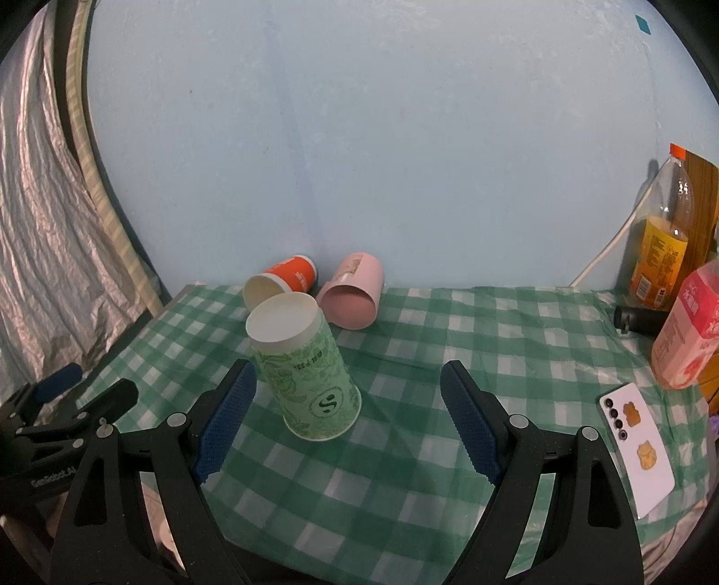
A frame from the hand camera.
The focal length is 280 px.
To reach the green patterned paper cup located at (306, 369), which vertical direction in the picture must the orange paper cup located at (281, 281) travel? Down
Is the green patterned paper cup located at (306, 369) too wide to go between the gripper's fingers at their full opening of 10cm? Reply YES or NO. NO
From the orange paper cup located at (281, 281) to the pink mug located at (353, 299): what is the 3D move in camera-relative left/right, up/down and forward/back? Roughly is fine. 10cm right / 2cm down / 0cm forward
Does moving the green patterned paper cup located at (306, 369) to where the pink mug is mean moving it farther from the camera or closer to the camera? Farther
